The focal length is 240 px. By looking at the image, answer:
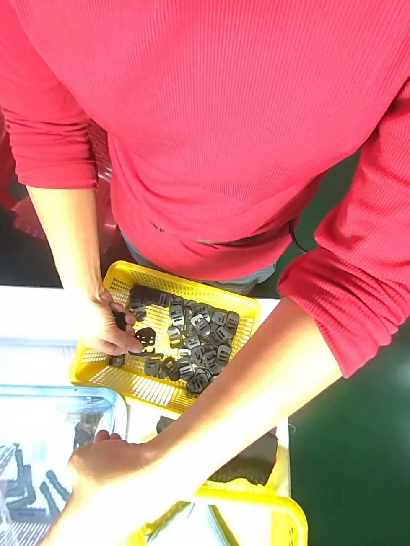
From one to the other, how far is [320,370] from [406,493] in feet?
5.98

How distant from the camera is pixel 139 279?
0.45 metres

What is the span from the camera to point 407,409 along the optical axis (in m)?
1.43

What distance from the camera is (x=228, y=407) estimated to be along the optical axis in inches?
6.10

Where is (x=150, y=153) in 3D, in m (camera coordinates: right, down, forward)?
(-0.045, -0.098, 0.200)

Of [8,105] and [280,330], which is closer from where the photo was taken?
[280,330]

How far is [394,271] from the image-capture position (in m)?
0.15

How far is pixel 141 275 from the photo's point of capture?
0.43 meters

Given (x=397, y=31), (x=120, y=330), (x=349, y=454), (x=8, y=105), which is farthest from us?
(x=349, y=454)

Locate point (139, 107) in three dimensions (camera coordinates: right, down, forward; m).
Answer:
(-0.042, -0.107, 0.157)

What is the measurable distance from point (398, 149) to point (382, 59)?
0.04 meters

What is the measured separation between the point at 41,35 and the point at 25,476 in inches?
24.07

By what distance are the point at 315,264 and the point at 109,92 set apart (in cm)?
18.5

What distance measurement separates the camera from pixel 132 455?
163mm

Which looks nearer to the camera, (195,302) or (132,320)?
(132,320)

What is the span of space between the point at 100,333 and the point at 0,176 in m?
0.84

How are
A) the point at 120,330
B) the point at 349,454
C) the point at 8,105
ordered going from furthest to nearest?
the point at 349,454
the point at 120,330
the point at 8,105

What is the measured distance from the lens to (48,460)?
1.422 feet

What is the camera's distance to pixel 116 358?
18.24 inches

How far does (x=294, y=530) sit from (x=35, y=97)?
61.3 centimetres

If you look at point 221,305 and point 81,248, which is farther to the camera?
point 221,305

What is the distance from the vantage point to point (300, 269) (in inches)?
7.87

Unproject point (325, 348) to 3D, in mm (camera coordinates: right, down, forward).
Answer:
(77, 49, 155)
